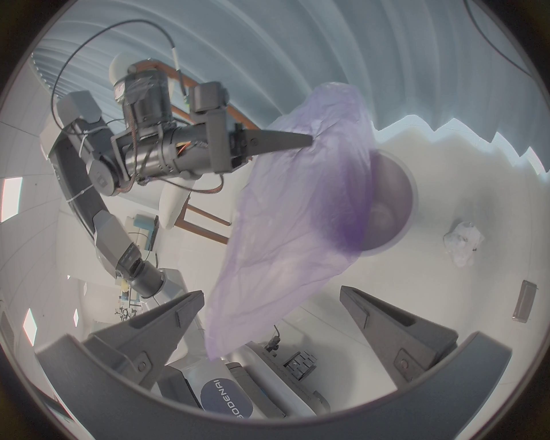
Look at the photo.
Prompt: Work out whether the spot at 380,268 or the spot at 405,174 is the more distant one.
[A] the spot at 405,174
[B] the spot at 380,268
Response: B

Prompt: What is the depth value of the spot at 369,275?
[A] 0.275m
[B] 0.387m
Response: B

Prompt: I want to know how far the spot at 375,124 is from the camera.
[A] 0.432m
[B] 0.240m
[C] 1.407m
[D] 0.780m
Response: A

